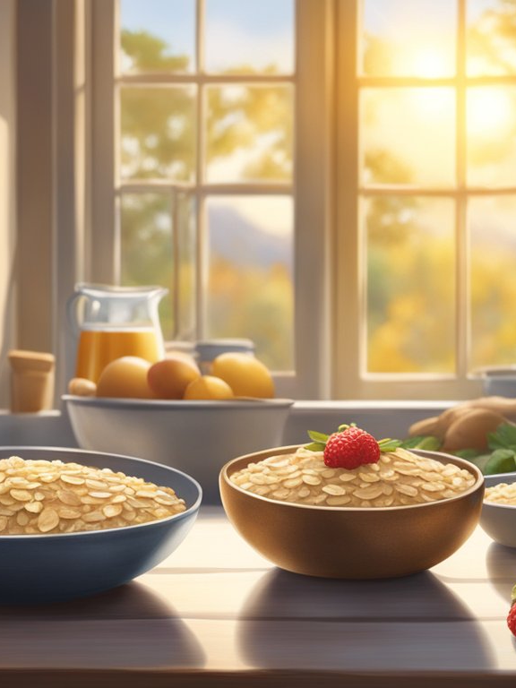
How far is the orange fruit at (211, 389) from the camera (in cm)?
142.2
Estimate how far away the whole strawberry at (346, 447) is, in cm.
92.3
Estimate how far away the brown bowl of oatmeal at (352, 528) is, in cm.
88.6
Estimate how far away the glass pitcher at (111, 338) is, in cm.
173.1
